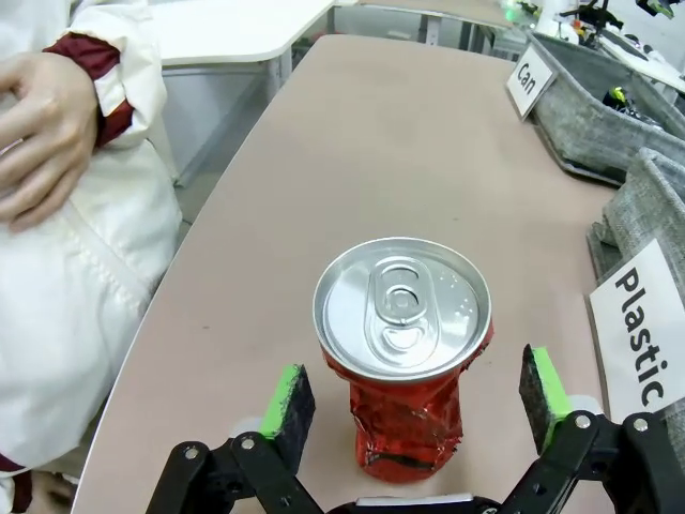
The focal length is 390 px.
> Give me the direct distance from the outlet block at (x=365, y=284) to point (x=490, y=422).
I can't find the outlet block in this picture.
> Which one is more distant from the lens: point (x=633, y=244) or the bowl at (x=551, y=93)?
I don't see a bowl.
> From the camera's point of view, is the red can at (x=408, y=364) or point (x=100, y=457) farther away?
point (x=100, y=457)
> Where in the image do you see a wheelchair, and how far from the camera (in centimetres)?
I don't see a wheelchair.
